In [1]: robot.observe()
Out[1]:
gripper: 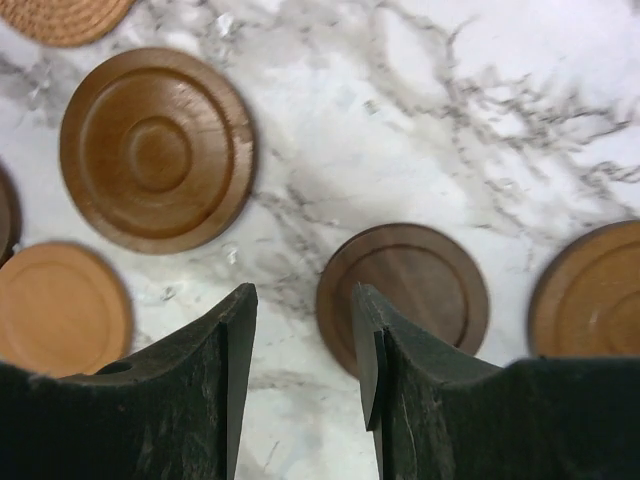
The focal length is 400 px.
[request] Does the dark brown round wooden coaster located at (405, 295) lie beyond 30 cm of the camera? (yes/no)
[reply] no
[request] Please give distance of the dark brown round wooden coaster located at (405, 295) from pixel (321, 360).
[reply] 6.0 cm
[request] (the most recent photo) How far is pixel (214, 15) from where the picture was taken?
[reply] 20.9 cm
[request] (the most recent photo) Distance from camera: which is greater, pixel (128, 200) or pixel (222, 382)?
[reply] pixel (128, 200)
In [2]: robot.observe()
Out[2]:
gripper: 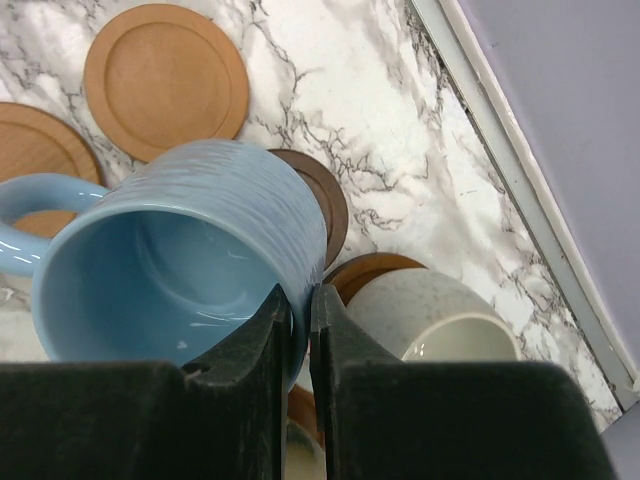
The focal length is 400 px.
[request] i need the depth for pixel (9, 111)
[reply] 20.9 cm
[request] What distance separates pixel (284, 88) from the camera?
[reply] 24.6 cm
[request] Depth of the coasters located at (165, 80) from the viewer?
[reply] 22.4 cm
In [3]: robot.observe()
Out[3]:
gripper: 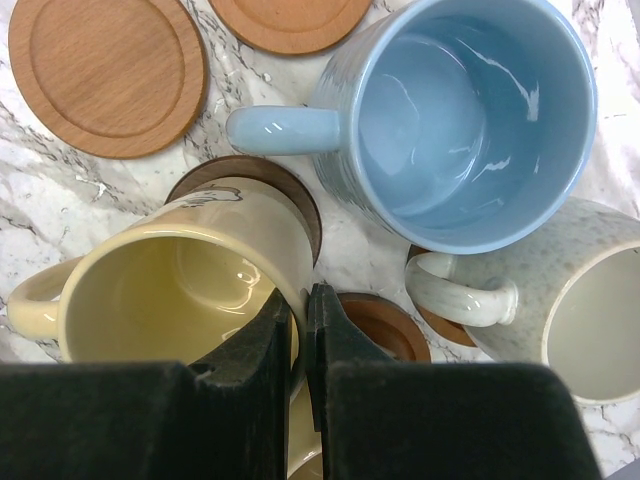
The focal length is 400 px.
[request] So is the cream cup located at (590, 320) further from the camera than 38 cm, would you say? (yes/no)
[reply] no
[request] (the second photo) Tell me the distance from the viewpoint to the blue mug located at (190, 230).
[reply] 17.4 cm
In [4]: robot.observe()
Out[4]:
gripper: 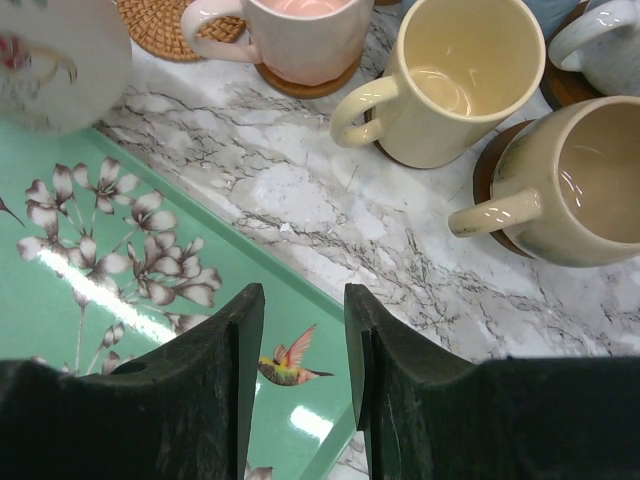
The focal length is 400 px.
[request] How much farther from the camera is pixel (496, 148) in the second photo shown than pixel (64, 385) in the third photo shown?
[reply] 25.8 cm
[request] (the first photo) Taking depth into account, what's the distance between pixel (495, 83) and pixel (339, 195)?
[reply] 9.6 cm
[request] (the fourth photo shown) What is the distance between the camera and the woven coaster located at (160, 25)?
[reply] 30.8 cm
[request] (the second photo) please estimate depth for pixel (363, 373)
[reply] 3.4 cm
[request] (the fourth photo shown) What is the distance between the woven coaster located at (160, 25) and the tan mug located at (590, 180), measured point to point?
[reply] 34.4 cm
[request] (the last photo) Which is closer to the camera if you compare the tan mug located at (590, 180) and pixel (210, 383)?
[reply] pixel (210, 383)
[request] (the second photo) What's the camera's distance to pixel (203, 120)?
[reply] 23.2 cm
